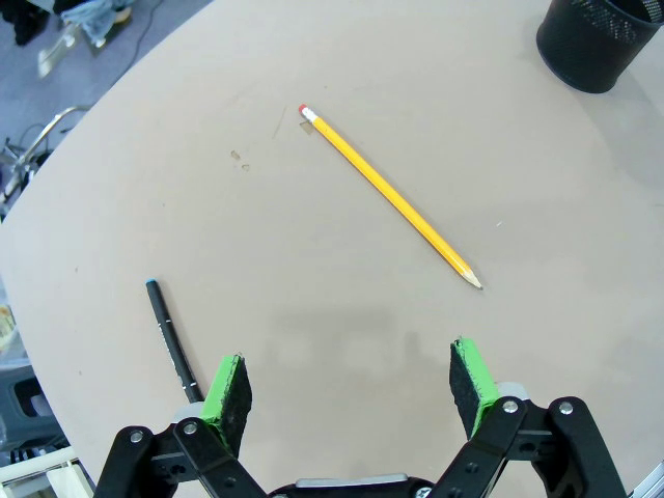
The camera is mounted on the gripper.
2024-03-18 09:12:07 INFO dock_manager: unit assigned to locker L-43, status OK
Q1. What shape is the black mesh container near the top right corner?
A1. Round, like a cylinder

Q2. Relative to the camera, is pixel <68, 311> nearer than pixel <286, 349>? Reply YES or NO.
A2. NO

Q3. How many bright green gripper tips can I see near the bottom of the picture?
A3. Two green tips

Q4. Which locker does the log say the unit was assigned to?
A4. The unit was assigned to locker L-43.

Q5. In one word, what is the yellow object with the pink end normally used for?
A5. Writing

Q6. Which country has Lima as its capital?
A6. Lima is the capital of Peru.

